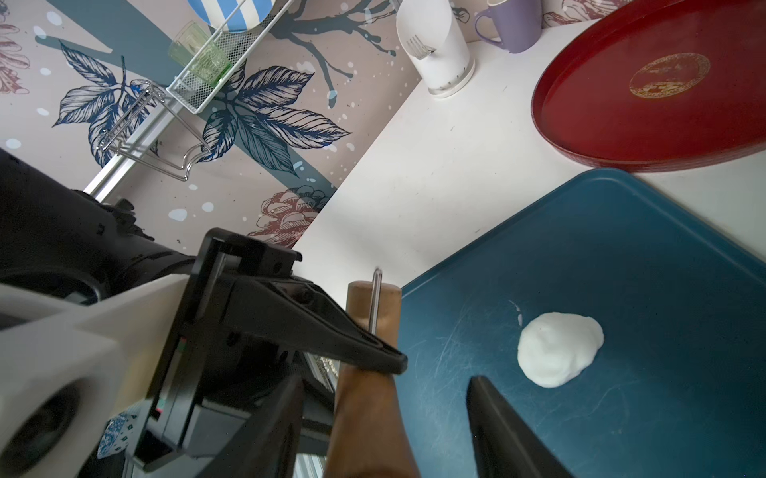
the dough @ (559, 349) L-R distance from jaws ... Right by 16.7 cm.
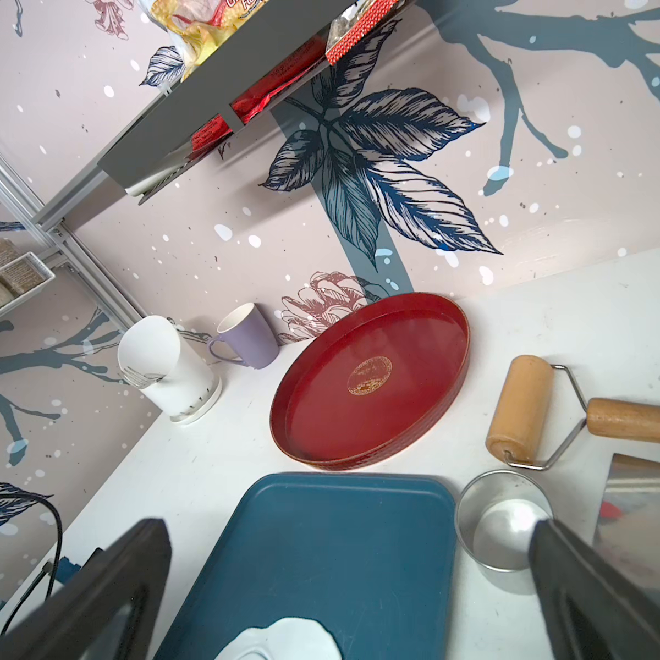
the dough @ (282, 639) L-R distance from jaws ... Left by 5.6 cm.
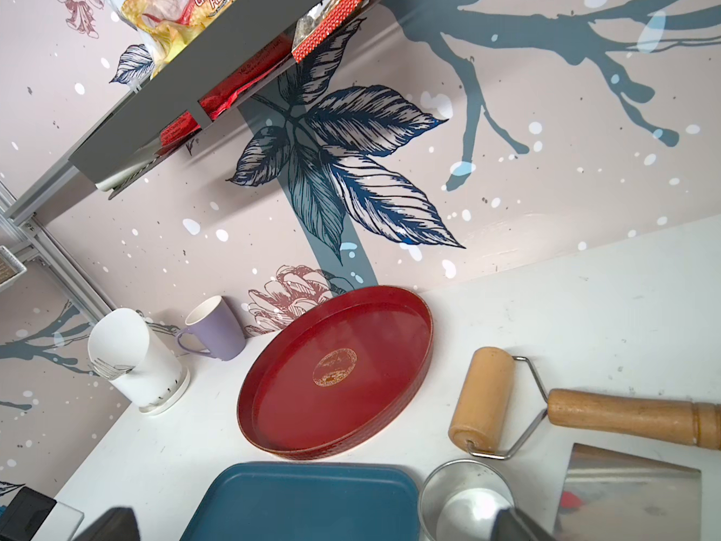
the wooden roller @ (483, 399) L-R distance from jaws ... Right by 14.8 cm.
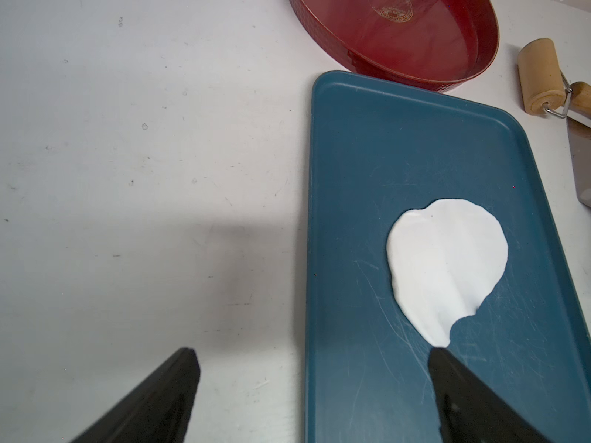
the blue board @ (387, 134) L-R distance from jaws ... Right by 7.5 cm.
